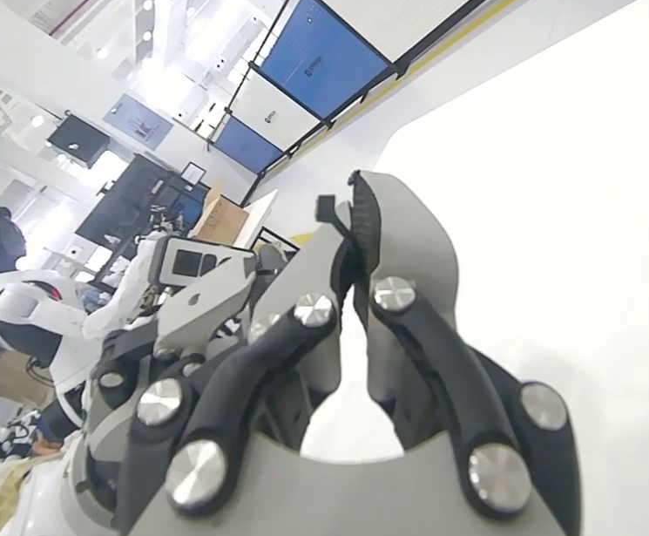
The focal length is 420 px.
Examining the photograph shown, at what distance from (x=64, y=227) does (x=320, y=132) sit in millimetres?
3584

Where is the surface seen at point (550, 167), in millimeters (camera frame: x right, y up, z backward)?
(210, 93, -333)

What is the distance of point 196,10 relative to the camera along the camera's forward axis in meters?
5.186

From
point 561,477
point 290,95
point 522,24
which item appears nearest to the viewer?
point 561,477

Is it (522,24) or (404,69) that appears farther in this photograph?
(404,69)

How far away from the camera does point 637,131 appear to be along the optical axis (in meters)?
0.270

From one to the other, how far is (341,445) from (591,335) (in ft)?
0.831

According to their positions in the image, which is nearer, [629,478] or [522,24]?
[629,478]

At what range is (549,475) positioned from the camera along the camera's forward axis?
0.065 metres

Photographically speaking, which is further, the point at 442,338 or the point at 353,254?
the point at 353,254

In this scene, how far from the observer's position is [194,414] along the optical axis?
75 millimetres

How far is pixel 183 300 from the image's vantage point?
17.6cm

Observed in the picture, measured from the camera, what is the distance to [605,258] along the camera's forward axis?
0.832ft

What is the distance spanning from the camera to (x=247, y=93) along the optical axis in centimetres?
424.8

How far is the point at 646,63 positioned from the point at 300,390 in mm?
395

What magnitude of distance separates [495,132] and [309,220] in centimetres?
258.0

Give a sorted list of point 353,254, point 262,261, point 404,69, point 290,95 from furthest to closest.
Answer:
point 290,95 > point 404,69 > point 262,261 > point 353,254

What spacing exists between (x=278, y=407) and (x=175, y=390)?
0.78 inches

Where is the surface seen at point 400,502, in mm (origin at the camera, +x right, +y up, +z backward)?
(12, -33, -61)

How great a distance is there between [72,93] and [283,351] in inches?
216.92

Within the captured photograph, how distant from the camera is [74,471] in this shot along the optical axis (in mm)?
254

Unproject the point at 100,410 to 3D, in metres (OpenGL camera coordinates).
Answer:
(-0.097, -0.060, -0.195)

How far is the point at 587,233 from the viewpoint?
0.897 feet
